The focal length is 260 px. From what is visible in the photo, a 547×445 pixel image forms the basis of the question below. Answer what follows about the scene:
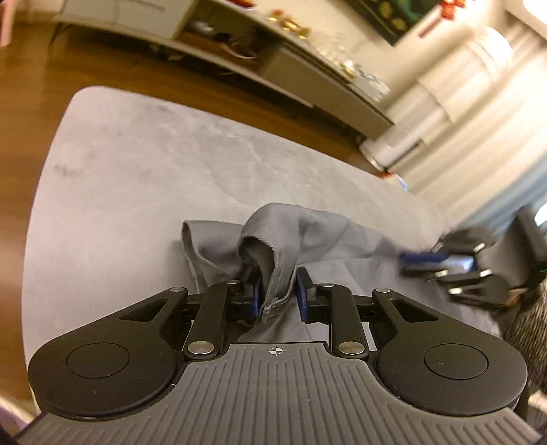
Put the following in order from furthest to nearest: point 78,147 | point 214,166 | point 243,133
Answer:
point 243,133
point 214,166
point 78,147

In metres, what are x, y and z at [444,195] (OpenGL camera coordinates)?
(1.452, 0.196, -1.912)

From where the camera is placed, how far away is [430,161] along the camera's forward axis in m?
2.013

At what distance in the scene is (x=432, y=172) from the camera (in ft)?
6.556

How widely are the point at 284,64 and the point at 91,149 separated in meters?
1.314

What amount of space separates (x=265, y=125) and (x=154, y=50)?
793mm

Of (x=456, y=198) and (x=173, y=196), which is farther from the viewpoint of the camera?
(x=456, y=198)

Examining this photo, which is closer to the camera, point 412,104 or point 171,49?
point 171,49

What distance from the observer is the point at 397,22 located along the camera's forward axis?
1.245 metres

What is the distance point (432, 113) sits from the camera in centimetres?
169.9

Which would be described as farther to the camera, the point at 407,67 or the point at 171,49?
the point at 407,67

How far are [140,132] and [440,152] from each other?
7.940 feet

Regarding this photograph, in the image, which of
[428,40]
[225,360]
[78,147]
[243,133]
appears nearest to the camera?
[225,360]

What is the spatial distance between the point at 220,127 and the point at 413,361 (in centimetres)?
23.6

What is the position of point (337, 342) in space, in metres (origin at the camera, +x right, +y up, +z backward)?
(0.016, -0.034, -0.064)

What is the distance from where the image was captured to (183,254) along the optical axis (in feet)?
0.462

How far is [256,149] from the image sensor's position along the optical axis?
24.9 centimetres

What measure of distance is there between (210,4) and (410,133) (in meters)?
1.773

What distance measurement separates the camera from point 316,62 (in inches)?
49.26

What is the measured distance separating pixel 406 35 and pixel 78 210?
209.7 cm

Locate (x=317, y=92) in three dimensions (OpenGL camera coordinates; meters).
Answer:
(0.234, 0.760, -1.406)

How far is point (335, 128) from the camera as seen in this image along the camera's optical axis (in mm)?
2025

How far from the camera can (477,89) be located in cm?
146.5
